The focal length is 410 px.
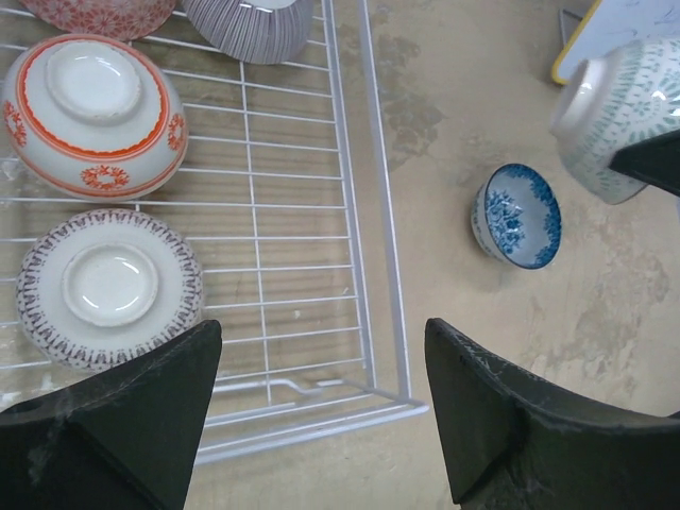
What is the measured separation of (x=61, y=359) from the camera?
0.781 feet

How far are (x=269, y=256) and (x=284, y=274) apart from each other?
0.02 meters

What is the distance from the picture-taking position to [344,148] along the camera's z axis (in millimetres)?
409

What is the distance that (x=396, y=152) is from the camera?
0.46 m

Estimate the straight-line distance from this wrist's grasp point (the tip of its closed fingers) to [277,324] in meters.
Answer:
0.23

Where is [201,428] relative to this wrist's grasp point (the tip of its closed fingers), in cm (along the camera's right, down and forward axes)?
(-3.6, 2.8, -2.1)

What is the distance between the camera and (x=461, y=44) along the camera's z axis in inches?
20.70

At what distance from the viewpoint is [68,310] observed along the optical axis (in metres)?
0.23

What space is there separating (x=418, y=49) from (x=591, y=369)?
0.47m

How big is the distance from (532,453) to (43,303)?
0.26 m

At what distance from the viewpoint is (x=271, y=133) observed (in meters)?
0.40

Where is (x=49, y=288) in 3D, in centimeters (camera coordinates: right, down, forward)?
(-16.4, 1.7, 22.7)

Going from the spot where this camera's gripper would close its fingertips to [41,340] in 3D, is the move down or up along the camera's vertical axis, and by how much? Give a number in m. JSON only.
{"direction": "down", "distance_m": 0.022}

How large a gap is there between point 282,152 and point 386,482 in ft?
1.10

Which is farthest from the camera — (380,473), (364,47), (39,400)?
(380,473)

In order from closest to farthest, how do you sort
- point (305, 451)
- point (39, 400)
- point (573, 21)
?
1. point (39, 400)
2. point (305, 451)
3. point (573, 21)

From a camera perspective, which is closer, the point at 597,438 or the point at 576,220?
the point at 597,438

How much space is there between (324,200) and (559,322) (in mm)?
351

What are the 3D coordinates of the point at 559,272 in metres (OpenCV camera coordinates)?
(0.283, 0.018, 0.544)

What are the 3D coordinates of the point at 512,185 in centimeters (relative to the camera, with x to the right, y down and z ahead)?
(19.6, -8.6, 48.3)

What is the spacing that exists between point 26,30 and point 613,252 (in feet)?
2.37

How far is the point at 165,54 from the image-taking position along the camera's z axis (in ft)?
1.19

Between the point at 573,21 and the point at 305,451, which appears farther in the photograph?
the point at 573,21

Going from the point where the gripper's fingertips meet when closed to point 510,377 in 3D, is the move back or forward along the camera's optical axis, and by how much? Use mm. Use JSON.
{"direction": "back", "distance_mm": 58}

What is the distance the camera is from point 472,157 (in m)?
0.51

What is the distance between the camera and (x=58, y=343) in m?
0.23

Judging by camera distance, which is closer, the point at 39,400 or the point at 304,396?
the point at 39,400
